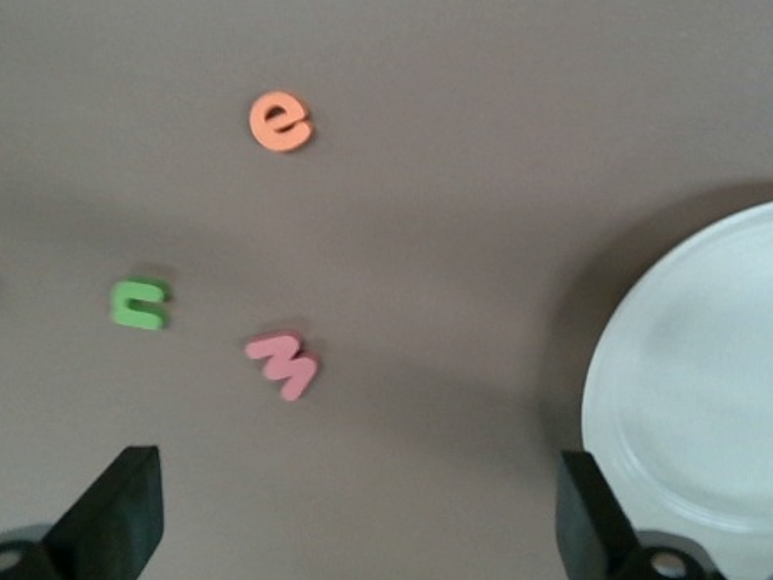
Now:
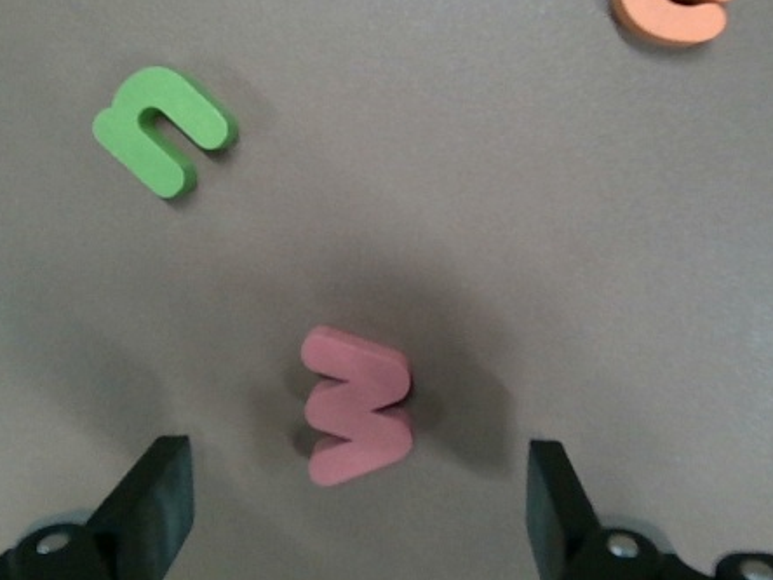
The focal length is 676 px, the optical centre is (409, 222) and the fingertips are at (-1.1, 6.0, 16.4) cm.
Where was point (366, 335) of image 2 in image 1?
[271, 331]
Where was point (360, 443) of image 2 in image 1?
[296, 375]
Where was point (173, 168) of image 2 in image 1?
[153, 317]
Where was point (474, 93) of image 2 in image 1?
[238, 211]
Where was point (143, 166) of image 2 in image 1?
[142, 322]
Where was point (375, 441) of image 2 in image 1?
[301, 370]
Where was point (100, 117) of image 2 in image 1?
[113, 313]
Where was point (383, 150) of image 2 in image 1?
[226, 256]
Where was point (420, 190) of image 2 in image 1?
[251, 262]
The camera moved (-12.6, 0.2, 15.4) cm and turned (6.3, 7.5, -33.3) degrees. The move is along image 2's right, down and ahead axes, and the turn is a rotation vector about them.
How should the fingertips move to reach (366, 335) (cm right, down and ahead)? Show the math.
Same point in image 1: (271, 331)
Lens distortion: small
Without the rotation = (271, 331) rotated by (-6.3, -7.5, 33.3) degrees = (116, 285)
Parallax in x = 116 - 366 = -250 px
Pixels from centre = 116 - 409 = -293 px
Depth = (focal length * move right - pixels from centre * move ahead) / parallax = (676 * (-12.6) - (-293) * 15.4) / (-250) = (-8517.6 - (-4512.2)) / (-250) = -4005.4 / (-250) = 16.0 cm
Right of the camera = (x - centre x) * depth / focal length = (366 - 409) * 16.0 / 676 = -1.0 cm
Down from the camera = (y - centre y) * depth / focal length = (335 - 222) * 16.0 / 676 = 2.7 cm
From the fingertips = (right, down, depth) - fingertips = (-1.0, 2.7, 16.0) - (-1.1, 6.0, 16.4) = (0.1, -3.3, -0.4) cm
Is that point where the fingertips would close? no
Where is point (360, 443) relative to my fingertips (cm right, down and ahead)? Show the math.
Same point in image 1: (296, 375)
Lens distortion: small
Without the rotation = (296, 375) rotated by (-6.3, -7.5, 33.3) degrees = (111, 339)
Parallax in x = 111 - 360 = -249 px
Pixels from centre = 111 - 409 = -298 px
Depth = (focal length * move right - pixels from centre * move ahead) / parallax = (676 * (-12.6) - (-298) * 15.4) / (-249) = (-8517.6 - (-4589.2)) / (-249) = -3928.4 / (-249) = 15.8 cm
Right of the camera = (x - centre x) * depth / focal length = (360 - 409) * 15.8 / 676 = -1.1 cm
Down from the camera = (y - centre y) * depth / focal length = (443 - 222) * 15.8 / 676 = 5.2 cm
From the fingertips = (right, down, depth) - fingertips = (-1.1, 5.2, 15.8) - (-1.1, 6.0, 16.4) = (0.0, -0.8, -0.6) cm
Is that point where the fingertips would close? yes
